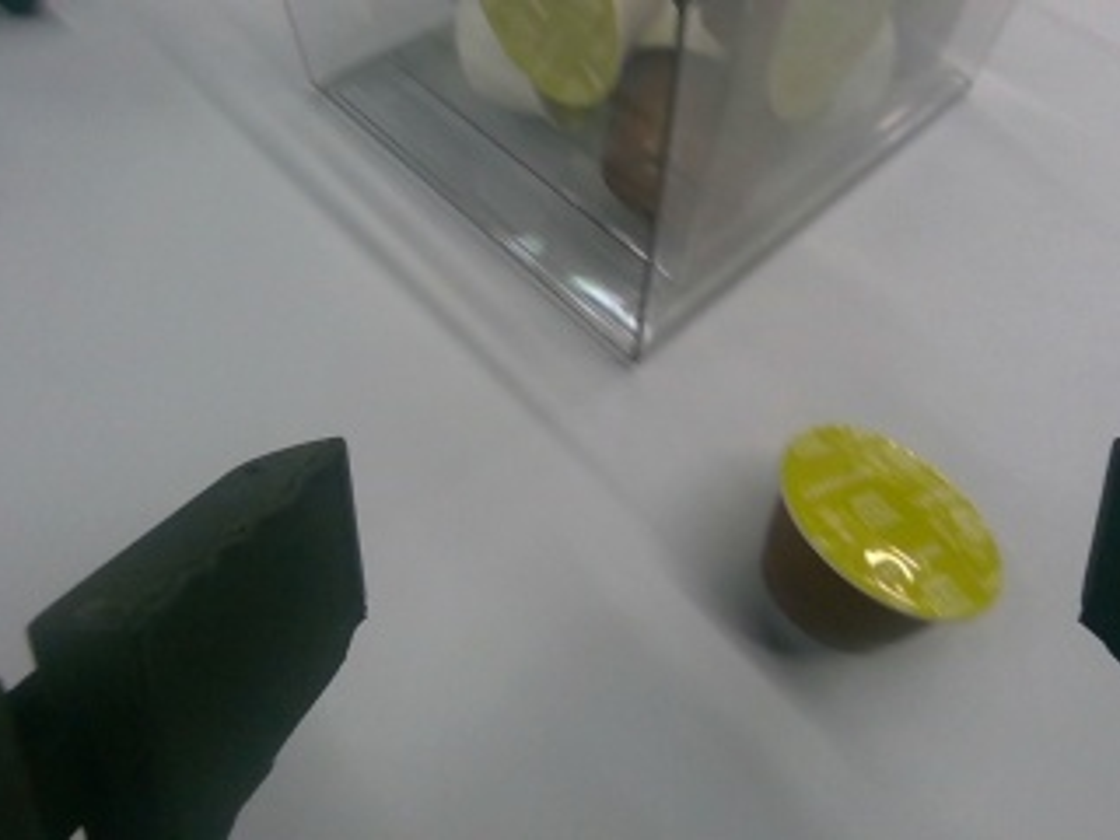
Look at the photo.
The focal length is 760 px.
> Can you estimate how wide the yellow-green capsule lid located at column 883, row 516 actually is? Roughly is fine.
The yellow-green capsule lid located at column 883, row 516 is approximately 0.05 m in width.
> The yellow-green capsule lid located at column 883, row 516 — depth? Roughly is fine.
The range from the camera to the yellow-green capsule lid located at column 883, row 516 is 0.16 m.
